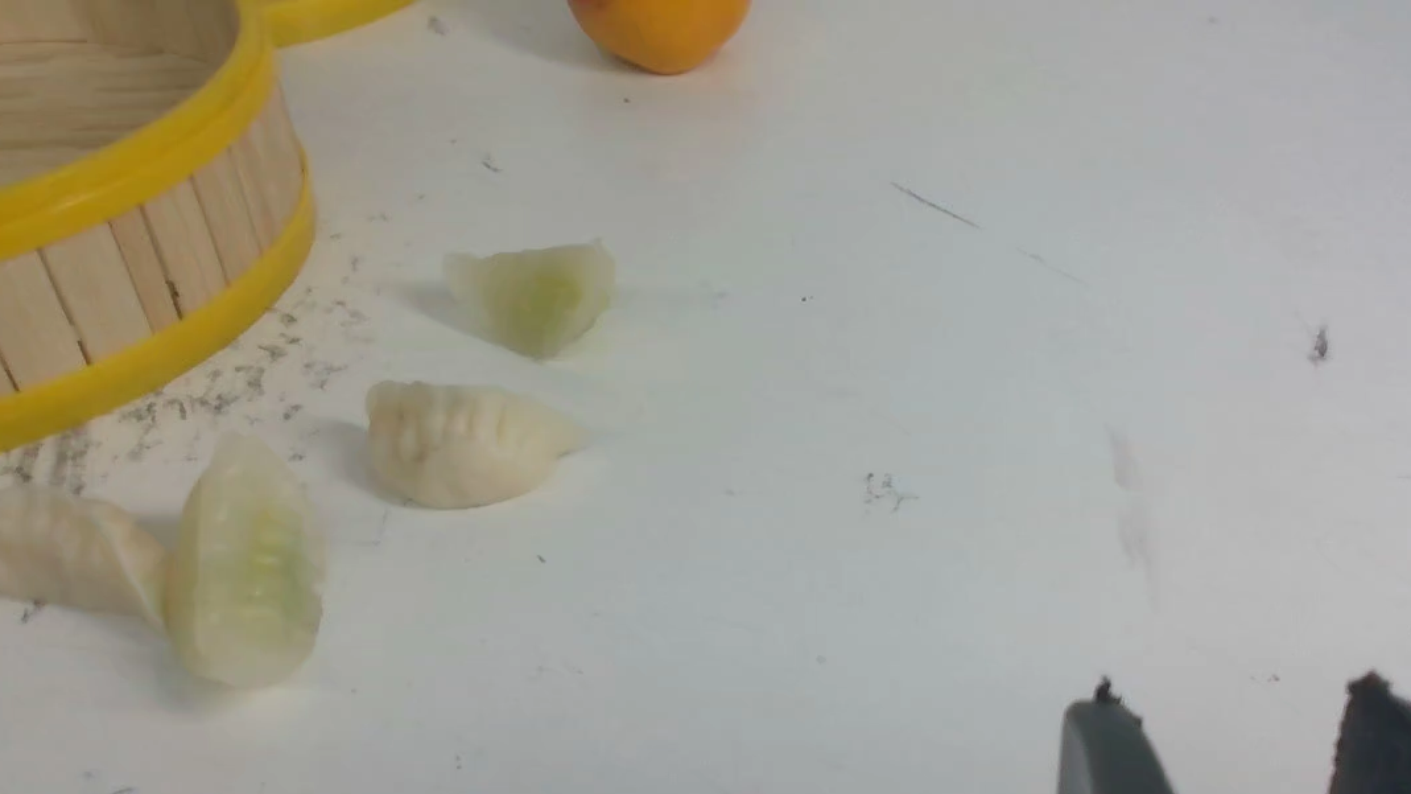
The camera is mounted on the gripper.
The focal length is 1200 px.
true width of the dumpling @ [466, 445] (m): 0.032
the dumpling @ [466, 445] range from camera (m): 0.304
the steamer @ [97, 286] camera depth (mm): 322
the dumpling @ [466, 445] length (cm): 5.2
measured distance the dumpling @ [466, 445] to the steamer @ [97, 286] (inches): 4.5
